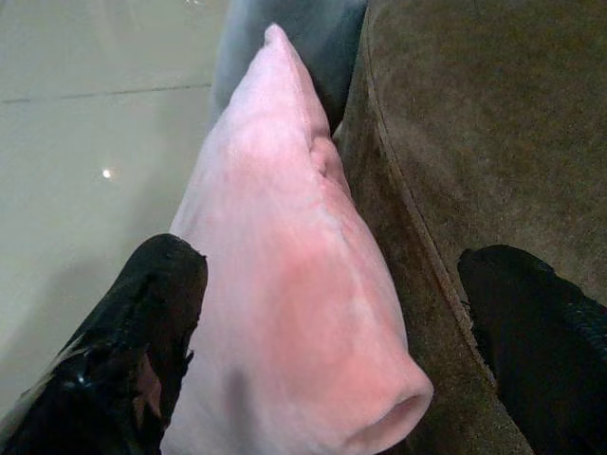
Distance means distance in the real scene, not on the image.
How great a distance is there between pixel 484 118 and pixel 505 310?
0.125m

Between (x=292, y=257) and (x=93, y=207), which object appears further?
(x=93, y=207)

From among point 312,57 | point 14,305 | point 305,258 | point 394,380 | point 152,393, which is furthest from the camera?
point 14,305

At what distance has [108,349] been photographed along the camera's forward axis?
2.44 inches

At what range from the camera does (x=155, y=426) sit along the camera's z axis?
0.224 ft

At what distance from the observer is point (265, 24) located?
31.8 cm

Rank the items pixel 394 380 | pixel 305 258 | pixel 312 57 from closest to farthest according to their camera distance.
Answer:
pixel 394 380 < pixel 305 258 < pixel 312 57

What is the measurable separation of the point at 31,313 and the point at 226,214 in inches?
18.18

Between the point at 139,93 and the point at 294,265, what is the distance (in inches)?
29.36

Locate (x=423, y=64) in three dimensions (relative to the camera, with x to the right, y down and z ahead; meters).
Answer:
(0.064, -0.088, 0.212)

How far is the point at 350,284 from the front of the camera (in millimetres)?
152

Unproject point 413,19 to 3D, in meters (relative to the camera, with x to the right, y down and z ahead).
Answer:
(0.065, -0.126, 0.235)

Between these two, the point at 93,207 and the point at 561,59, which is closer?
the point at 561,59

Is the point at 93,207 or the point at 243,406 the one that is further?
the point at 93,207

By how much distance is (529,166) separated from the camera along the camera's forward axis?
162mm

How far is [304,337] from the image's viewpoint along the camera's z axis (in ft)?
0.460

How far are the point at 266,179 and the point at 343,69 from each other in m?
0.218

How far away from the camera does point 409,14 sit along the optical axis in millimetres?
239

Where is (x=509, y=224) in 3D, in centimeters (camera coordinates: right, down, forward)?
(8.4, -0.1, 15.9)

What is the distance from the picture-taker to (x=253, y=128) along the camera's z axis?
0.231 metres

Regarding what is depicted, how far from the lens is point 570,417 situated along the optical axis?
6.6 centimetres

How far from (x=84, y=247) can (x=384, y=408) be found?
22.46 inches

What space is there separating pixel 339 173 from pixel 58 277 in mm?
489
